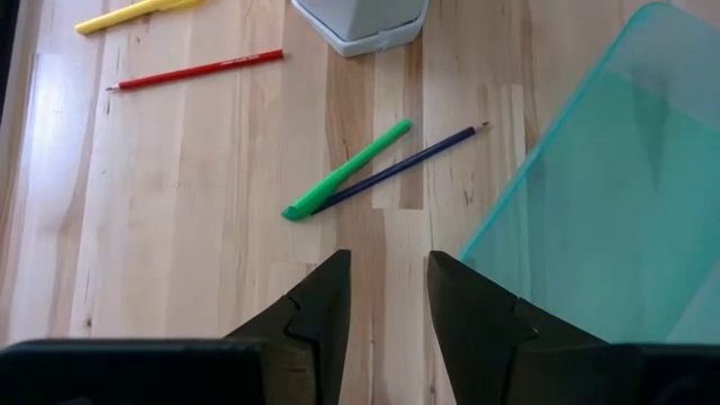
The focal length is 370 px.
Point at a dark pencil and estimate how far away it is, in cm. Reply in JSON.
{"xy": [356, 189], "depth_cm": 31.6}
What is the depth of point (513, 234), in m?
0.30
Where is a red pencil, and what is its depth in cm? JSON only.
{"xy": [273, 55], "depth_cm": 33.7}
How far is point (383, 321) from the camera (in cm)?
30.1
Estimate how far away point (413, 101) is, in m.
0.33
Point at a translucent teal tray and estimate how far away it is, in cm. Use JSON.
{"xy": [596, 241], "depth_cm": 29.9}
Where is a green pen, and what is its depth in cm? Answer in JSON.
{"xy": [306, 204], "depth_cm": 31.2}
